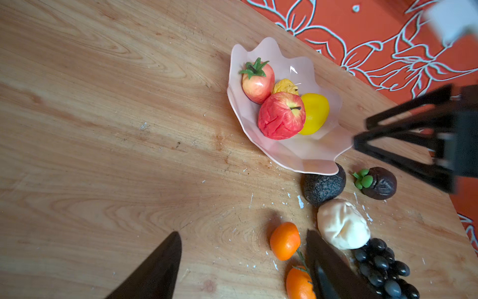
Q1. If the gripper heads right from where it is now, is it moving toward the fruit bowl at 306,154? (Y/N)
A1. Y

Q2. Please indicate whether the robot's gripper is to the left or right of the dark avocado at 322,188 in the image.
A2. left

